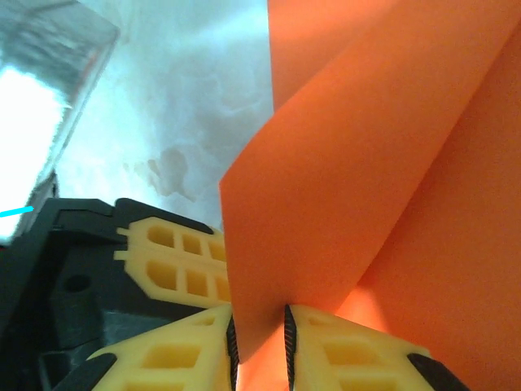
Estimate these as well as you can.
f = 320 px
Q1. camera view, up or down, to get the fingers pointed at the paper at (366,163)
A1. up

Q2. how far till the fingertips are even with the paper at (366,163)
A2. around 0.3 inches

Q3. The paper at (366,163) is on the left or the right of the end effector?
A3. right

